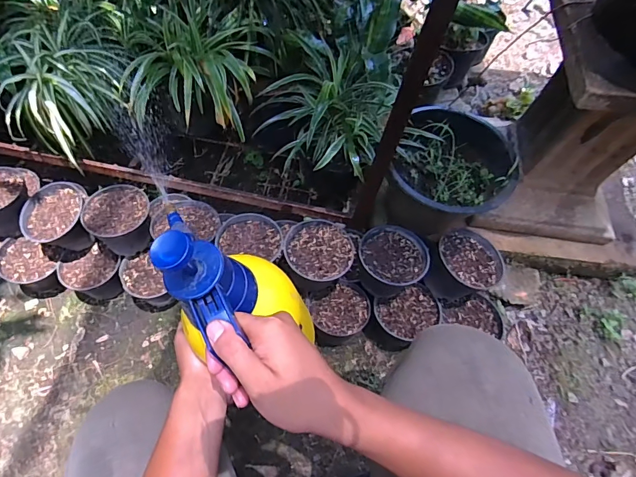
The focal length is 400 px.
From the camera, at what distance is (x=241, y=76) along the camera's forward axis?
2.577 ft

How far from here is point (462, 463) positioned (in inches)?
12.24

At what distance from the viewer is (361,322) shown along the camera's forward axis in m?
0.78

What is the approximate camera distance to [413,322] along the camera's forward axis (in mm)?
795

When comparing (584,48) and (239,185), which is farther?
(239,185)

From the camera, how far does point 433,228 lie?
2.948ft

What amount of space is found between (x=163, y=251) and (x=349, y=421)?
7.54 inches

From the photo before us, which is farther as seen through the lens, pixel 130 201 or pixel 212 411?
pixel 130 201

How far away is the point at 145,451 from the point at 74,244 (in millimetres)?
517

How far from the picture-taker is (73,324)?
2.595 ft

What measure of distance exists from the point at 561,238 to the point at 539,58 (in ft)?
2.83

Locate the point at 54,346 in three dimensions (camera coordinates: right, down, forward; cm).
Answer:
(-54.5, 22.2, 76.6)

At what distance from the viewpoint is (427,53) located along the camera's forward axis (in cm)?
51.6

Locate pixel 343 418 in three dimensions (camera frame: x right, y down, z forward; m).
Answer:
(0.018, 0.137, 0.304)

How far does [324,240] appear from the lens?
0.74 m

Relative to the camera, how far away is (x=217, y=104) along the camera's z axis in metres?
0.76

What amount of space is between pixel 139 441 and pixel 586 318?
0.96 m

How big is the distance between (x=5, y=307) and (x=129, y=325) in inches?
10.89

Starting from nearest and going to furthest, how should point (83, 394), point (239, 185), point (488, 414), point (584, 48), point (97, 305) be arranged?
point (488, 414) → point (584, 48) → point (83, 394) → point (97, 305) → point (239, 185)

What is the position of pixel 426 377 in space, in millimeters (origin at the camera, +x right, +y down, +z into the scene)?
(109, 142, 417)

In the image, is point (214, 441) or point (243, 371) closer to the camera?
point (243, 371)

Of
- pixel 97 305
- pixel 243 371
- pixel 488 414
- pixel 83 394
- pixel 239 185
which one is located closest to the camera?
pixel 243 371

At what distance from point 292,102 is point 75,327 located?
65.7 cm
